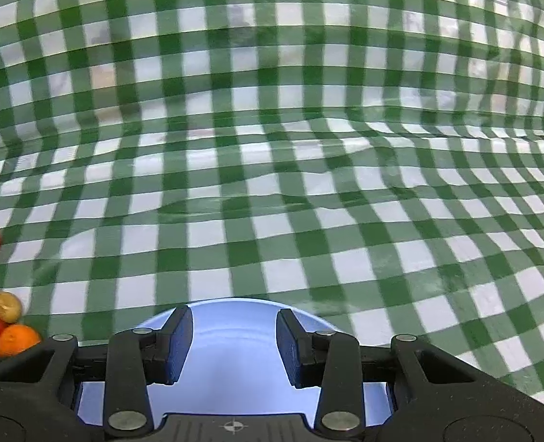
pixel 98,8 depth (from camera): 29 centimetres
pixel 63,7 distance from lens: 27 centimetres
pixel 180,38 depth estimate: 33 centimetres
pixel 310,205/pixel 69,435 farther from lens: pixel 310,205
